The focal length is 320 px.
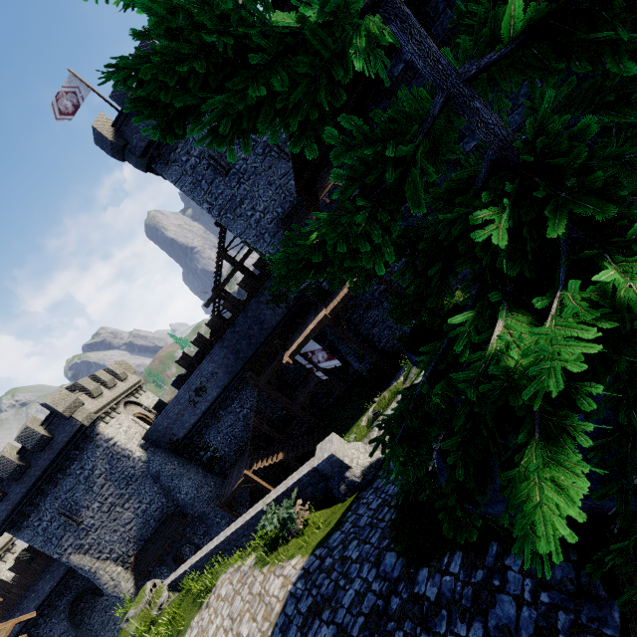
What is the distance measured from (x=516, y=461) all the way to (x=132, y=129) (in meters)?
23.9

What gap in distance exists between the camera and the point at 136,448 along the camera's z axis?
2442cm

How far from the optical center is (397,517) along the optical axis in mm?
7820

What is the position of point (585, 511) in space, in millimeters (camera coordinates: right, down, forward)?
(3165, 2281, 3771)

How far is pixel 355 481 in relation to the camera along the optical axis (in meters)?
11.0

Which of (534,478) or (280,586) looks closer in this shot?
(534,478)

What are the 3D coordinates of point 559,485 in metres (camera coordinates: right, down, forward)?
(0.85, 0.59, 1.13)

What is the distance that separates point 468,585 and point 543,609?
1173mm

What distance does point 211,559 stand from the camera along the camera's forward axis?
48.0ft

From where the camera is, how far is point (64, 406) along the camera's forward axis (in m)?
22.3

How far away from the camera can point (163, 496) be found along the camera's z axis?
2475cm

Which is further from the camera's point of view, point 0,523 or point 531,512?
point 0,523

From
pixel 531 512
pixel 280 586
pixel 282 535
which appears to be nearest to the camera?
pixel 531 512

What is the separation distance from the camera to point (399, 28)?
2006 millimetres

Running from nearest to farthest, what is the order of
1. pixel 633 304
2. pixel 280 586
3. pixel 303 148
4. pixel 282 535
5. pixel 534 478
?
pixel 534 478 → pixel 633 304 → pixel 303 148 → pixel 280 586 → pixel 282 535

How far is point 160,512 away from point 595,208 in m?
31.1

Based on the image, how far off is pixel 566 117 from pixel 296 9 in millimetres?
5227

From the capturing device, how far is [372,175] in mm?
2188

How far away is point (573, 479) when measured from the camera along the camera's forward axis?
3.67 ft

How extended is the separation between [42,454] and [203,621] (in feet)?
64.9

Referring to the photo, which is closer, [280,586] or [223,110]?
[223,110]

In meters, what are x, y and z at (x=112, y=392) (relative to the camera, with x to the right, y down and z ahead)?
(-17.81, 6.42, 27.59)

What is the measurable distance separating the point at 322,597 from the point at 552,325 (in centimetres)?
873
